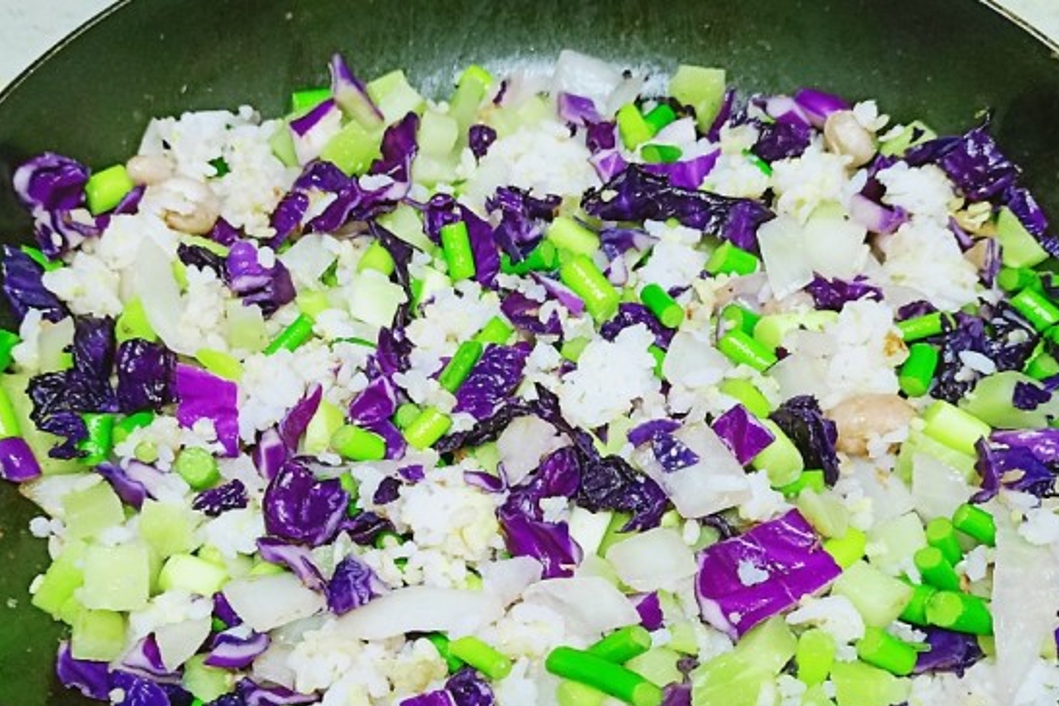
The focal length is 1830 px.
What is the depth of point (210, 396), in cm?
39.5
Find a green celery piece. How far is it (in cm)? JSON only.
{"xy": [741, 679], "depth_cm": 35.2}
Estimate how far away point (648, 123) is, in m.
0.441
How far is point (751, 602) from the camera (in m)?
0.361
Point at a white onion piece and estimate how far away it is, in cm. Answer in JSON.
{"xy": [1025, 602], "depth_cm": 36.4}
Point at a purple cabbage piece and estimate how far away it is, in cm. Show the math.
Pixel: (675, 204)
Edges: (588, 191), (770, 218)
Apparent size = √((770 − 588)² + (218 − 191)²) = 184 px
Real size ≈ 4.2 cm
Distance = focal length × real size ÷ apparent size = 1830 × 4.2 ÷ 184 = 41.8 cm
